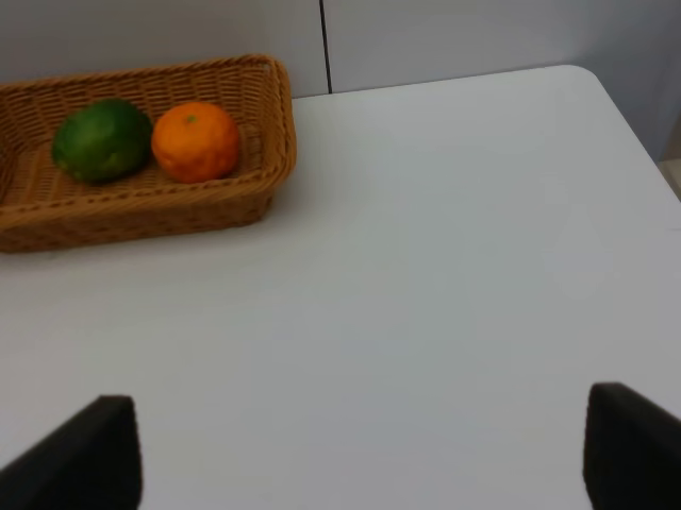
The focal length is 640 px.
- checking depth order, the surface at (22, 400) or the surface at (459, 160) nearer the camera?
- the surface at (22, 400)
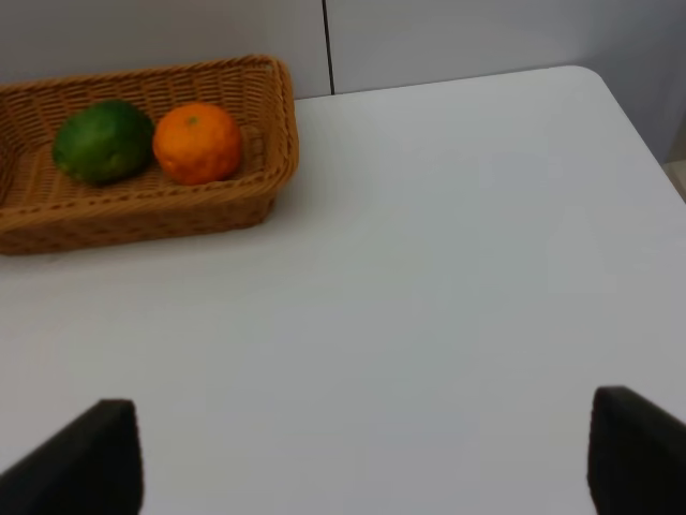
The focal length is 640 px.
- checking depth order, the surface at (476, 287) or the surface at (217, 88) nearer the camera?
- the surface at (476, 287)
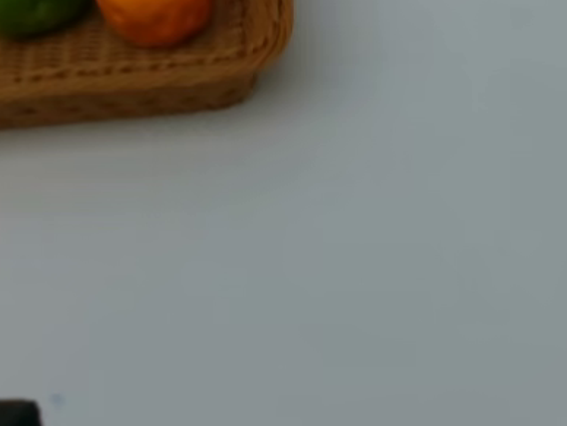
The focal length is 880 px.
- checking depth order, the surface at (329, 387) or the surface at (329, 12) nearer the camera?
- the surface at (329, 387)
